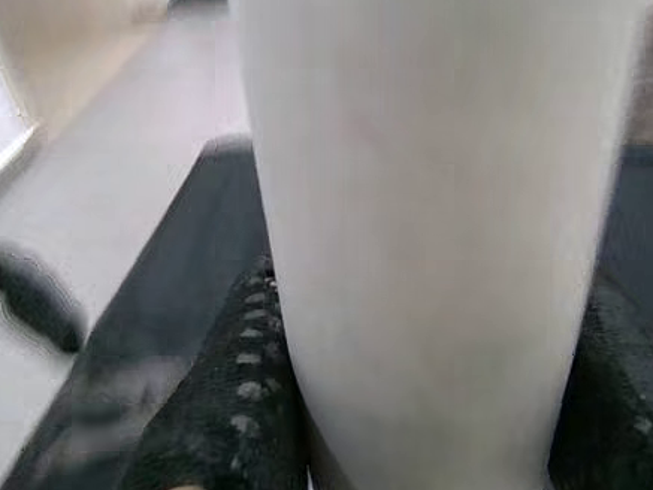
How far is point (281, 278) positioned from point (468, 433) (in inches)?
0.97

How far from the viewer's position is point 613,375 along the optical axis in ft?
0.203

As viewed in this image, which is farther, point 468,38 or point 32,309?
point 32,309

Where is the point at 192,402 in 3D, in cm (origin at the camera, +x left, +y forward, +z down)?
(1.3, 6.2, 1.6)

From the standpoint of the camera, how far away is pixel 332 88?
0.050m

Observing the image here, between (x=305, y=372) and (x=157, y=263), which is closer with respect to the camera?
(x=305, y=372)

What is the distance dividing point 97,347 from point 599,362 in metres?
0.299

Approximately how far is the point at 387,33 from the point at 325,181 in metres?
0.013

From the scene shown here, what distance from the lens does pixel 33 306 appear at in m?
0.255

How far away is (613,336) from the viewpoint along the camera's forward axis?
0.065 metres

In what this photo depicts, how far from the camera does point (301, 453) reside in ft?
0.229

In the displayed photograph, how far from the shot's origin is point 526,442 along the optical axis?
66mm

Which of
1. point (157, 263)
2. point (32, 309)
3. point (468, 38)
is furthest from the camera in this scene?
point (157, 263)

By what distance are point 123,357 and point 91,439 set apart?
49 mm

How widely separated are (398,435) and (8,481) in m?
0.255

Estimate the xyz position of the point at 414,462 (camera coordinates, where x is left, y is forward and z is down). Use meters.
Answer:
(-0.009, 0.064, 0.023)

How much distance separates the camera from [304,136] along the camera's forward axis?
0.052 metres

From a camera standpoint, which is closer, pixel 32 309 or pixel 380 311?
pixel 380 311

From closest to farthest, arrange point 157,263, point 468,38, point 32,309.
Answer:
point 468,38 < point 32,309 < point 157,263

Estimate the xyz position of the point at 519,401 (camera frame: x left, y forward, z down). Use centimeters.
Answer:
(-1.9, 6.1, 1.6)

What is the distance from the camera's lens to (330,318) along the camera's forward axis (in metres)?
0.057

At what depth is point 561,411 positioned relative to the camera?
0.230 ft

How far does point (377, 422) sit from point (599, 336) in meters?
0.027
